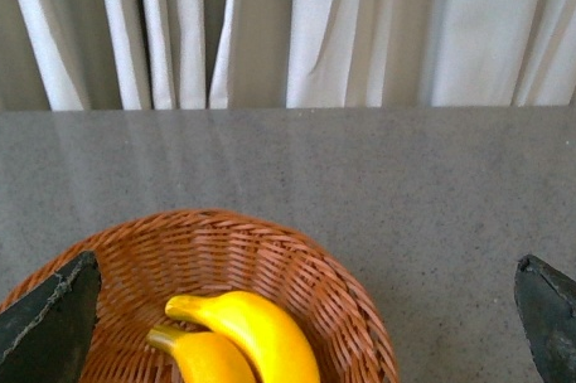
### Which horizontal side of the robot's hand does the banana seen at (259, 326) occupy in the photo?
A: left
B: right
A

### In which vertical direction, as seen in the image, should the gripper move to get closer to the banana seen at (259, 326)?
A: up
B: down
B

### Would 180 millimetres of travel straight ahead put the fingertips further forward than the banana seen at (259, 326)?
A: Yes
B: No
A

